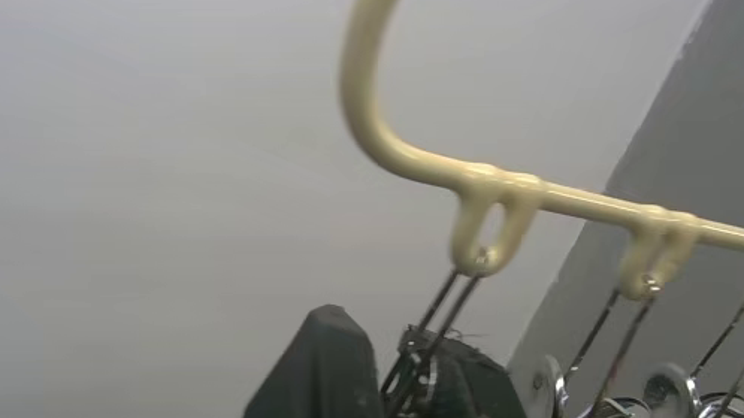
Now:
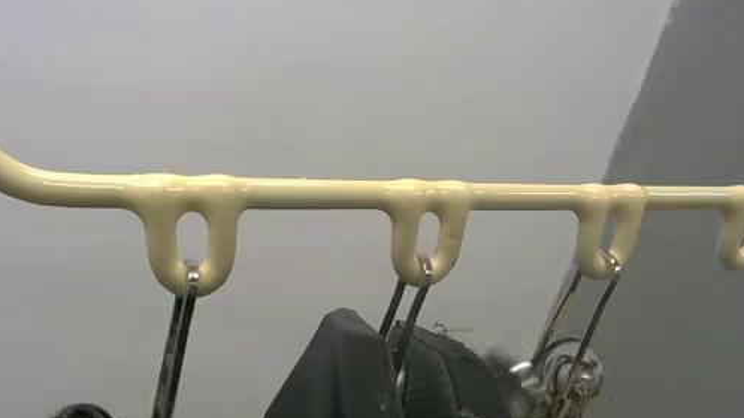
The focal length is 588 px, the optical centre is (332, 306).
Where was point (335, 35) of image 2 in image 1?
hidden
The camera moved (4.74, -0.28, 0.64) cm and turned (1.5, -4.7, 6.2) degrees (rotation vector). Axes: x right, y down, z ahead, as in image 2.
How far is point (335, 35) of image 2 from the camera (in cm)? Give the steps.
Match in image 1: hidden, so can't triangulate
Estimated depth ~ 61.6 cm
